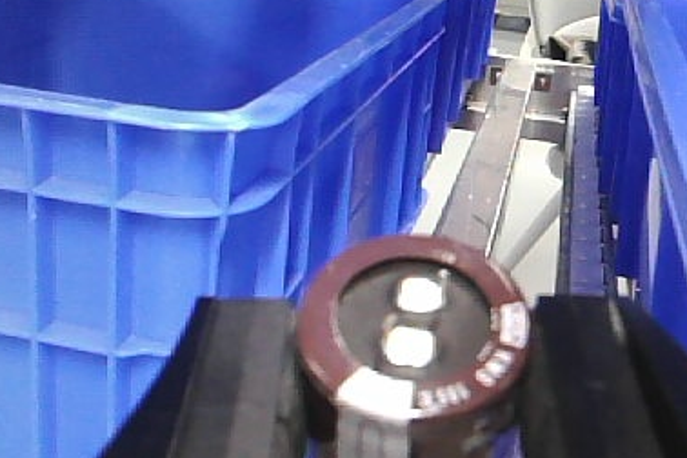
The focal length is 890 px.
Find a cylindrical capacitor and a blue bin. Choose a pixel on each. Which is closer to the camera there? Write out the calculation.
Cylindrical capacitor: at (415, 328), depth ≈ 10.1 cm
Blue bin: at (111, 129), depth ≈ 25.3 cm
Depths: 10.1 < 25.3
Answer: cylindrical capacitor
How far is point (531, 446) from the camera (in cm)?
9.7
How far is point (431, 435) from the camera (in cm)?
9.3
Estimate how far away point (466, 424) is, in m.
0.09
